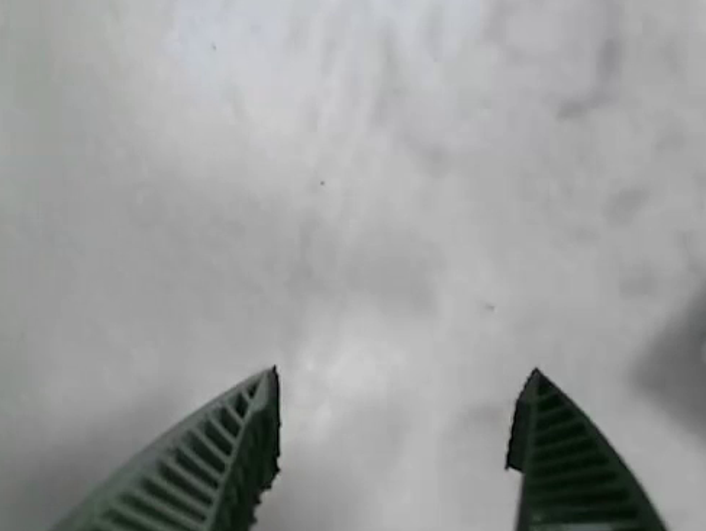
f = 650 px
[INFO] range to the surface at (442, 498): 16.1 cm
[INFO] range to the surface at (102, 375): 16.8 cm
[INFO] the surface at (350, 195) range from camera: 15.9 cm
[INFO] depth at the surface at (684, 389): 15.3 cm
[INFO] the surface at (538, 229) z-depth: 15.5 cm
